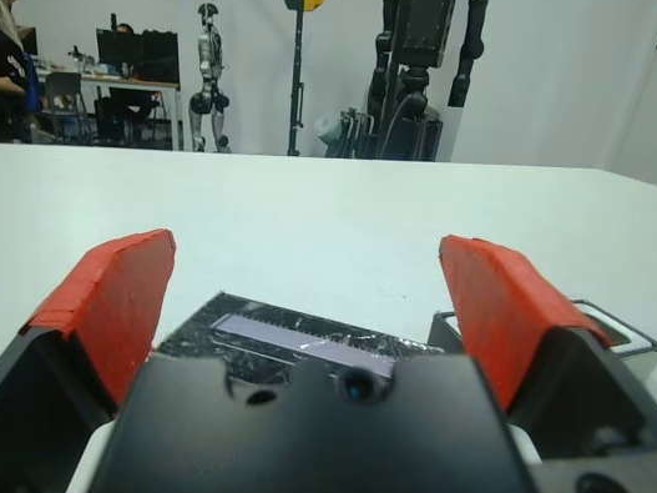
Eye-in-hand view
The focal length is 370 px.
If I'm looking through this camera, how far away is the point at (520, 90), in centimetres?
181.9 centimetres

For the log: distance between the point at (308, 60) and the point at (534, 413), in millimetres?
1639 millimetres

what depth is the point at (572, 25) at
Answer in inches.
68.9 inches

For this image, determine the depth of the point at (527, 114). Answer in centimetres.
187.0 centimetres

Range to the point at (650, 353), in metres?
0.183 metres

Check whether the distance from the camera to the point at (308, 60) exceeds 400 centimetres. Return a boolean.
false

